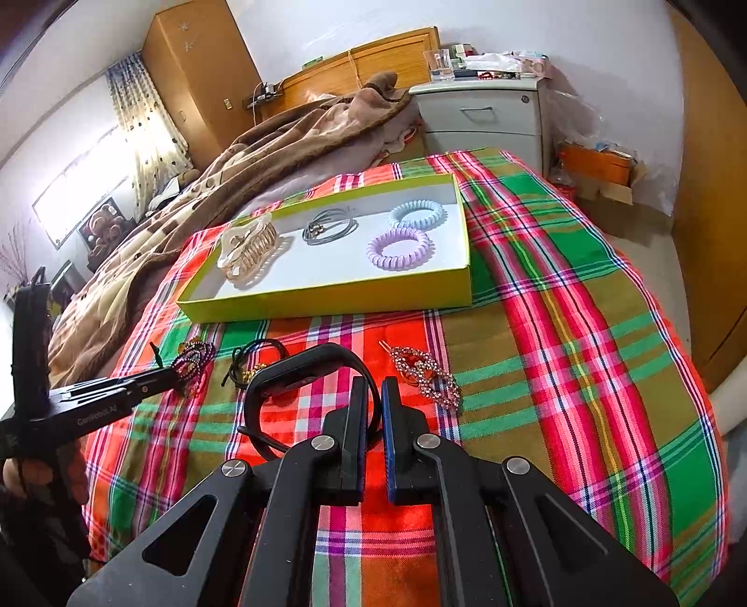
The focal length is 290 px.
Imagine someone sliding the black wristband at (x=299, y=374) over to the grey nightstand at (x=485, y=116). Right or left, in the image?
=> Right.
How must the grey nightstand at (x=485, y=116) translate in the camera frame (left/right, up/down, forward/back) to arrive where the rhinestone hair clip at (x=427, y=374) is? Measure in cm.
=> Left by 29.9 centimetres, down by 60.6 centimetres, back by 48.4 centimetres.
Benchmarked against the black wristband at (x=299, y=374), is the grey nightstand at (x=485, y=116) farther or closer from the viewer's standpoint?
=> Farther.
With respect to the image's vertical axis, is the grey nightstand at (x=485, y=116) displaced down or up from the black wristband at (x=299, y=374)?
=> Up.
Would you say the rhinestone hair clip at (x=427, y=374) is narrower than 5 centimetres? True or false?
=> True.
